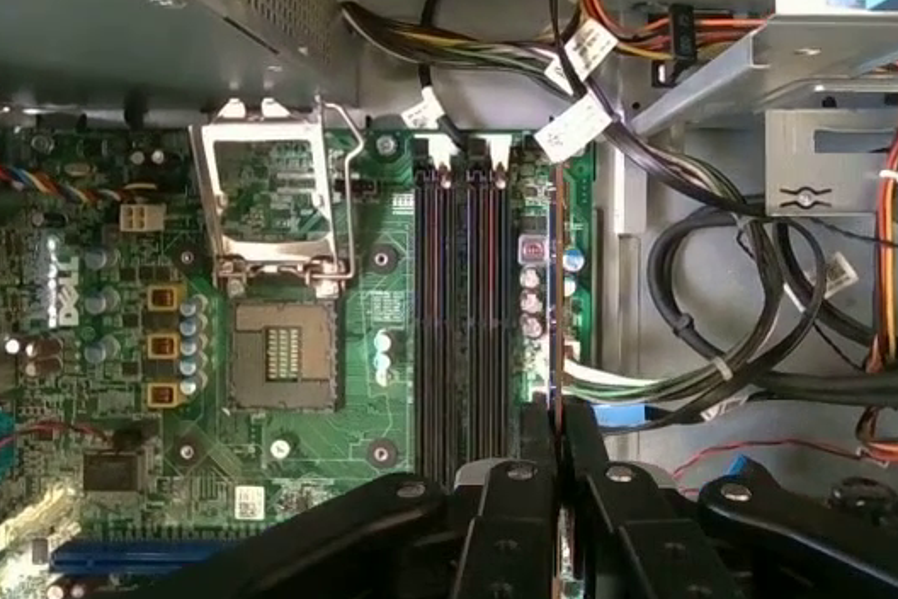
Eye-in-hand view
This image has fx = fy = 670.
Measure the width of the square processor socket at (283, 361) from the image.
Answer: approximately 40mm
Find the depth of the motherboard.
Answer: approximately 259mm
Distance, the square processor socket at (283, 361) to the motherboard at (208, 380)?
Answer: approximately 30mm
